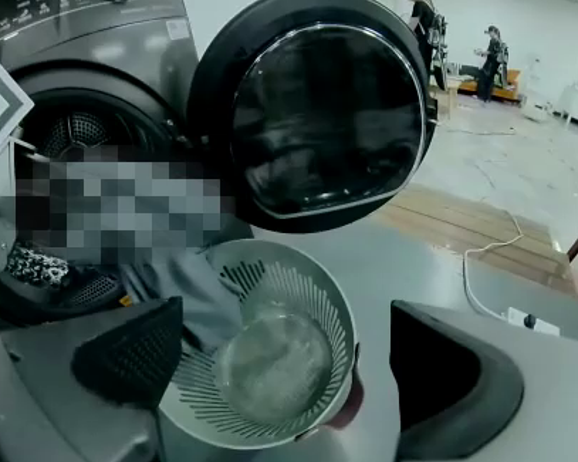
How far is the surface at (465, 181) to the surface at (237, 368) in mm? about 1812 millimetres
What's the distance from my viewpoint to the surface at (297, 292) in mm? about 493 millimetres
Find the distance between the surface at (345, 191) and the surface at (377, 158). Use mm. about 83 millimetres
